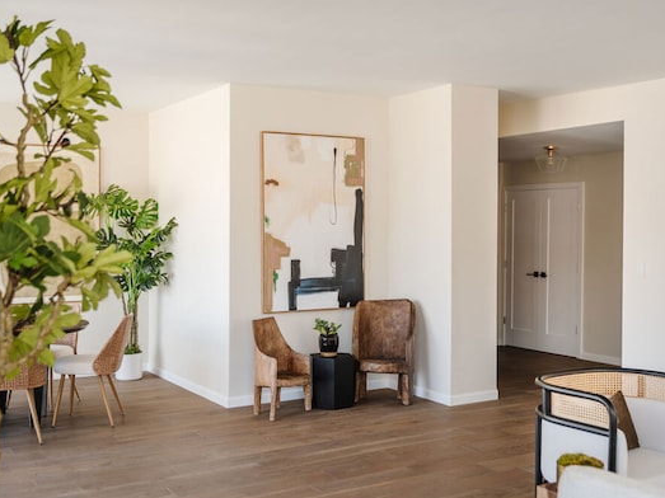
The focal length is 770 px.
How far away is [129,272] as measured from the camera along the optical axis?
7.40 m

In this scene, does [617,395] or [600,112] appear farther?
[600,112]

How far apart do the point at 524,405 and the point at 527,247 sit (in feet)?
12.1

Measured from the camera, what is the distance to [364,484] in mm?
4432

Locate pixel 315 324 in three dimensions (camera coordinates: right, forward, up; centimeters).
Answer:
(-14, 657, -64)

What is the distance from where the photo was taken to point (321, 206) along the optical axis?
6789 millimetres

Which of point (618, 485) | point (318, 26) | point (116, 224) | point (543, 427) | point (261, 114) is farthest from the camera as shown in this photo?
point (116, 224)

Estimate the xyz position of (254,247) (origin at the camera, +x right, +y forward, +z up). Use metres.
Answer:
(-0.65, 6.47, 0.02)

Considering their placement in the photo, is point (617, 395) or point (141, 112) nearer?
point (617, 395)

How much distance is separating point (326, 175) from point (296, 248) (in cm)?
70

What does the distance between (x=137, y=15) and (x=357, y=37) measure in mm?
1335

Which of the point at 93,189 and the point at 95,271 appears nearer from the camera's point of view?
the point at 95,271

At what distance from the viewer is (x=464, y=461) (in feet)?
16.0

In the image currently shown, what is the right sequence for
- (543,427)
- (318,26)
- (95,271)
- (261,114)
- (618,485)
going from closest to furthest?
1. (95,271)
2. (618,485)
3. (543,427)
4. (318,26)
5. (261,114)

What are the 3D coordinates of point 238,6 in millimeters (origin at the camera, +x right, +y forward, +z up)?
(-498, 4088, 1281)

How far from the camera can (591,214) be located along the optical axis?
899 centimetres

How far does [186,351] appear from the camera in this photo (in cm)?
718

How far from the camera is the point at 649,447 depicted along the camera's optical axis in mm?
3714

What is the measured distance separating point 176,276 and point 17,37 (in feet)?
18.9

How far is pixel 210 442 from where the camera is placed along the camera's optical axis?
209 inches

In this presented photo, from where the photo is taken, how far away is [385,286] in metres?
7.16

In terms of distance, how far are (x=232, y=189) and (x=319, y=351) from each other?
5.08 feet

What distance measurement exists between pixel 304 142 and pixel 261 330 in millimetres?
1667
